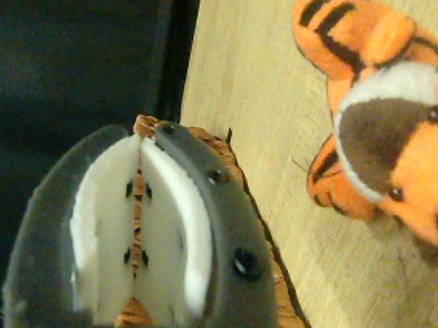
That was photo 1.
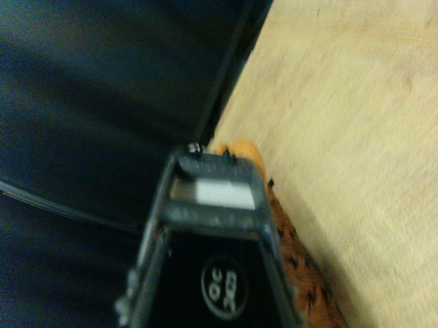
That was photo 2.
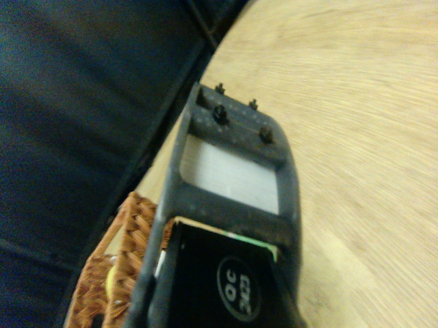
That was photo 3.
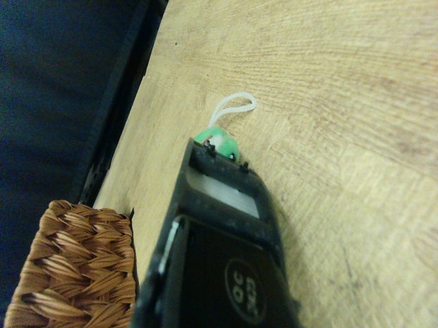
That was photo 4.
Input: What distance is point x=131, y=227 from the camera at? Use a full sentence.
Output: The photo places point x=131, y=227 at a depth of 22.9 cm.
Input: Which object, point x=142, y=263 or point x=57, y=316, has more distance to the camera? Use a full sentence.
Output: Of point x=142, y=263 and point x=57, y=316, the more remote from the camera is point x=142, y=263.
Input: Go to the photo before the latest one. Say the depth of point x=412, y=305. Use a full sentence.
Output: Measured from the camera, point x=412, y=305 is 10.1 cm away.
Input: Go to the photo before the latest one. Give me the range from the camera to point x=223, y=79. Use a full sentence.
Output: The photo places point x=223, y=79 at a depth of 39.2 cm.
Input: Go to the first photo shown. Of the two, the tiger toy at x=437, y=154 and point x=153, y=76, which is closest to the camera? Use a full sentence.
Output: The nearer to the camera, of the tiger toy at x=437, y=154 and point x=153, y=76, is the tiger toy at x=437, y=154.
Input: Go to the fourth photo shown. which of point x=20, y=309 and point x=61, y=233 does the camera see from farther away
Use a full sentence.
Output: Of point x=20, y=309 and point x=61, y=233, the one sitting further away is point x=61, y=233.
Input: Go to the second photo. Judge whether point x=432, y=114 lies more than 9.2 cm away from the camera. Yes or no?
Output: yes
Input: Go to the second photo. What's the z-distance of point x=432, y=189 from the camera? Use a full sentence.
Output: Point x=432, y=189 is at a depth of 12.3 cm.
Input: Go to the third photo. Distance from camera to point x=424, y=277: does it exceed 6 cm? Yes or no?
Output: yes
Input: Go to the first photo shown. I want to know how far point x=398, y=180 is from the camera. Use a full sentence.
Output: Along the camera's viewing axis, point x=398, y=180 is 9.3 cm out.
